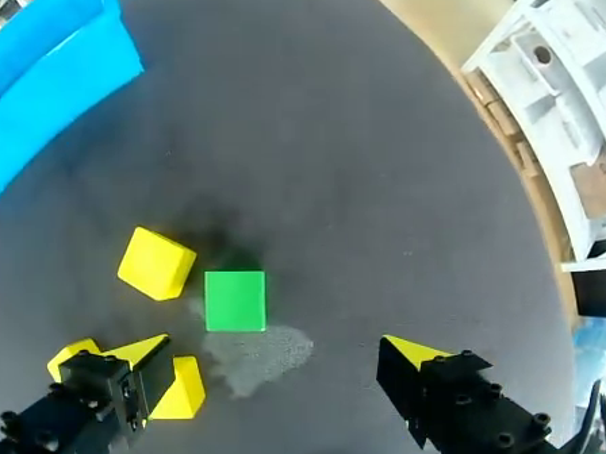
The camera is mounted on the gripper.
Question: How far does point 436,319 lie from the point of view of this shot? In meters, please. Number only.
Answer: 0.159

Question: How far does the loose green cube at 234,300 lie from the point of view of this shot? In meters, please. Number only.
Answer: 0.130

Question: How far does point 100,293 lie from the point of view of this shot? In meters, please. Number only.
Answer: 0.149

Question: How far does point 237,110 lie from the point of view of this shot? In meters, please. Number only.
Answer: 0.173

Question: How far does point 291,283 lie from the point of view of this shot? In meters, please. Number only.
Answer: 0.158

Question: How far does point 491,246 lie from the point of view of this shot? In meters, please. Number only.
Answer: 0.169

